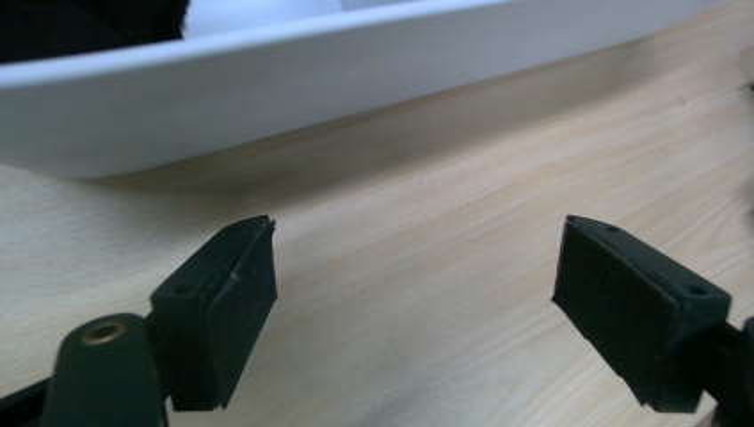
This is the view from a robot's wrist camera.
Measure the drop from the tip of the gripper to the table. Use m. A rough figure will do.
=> I'd estimate 0.03m.
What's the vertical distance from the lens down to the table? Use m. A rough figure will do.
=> It's 0.14m up.
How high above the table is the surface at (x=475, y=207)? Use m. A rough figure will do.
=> Its height is 0.00m.
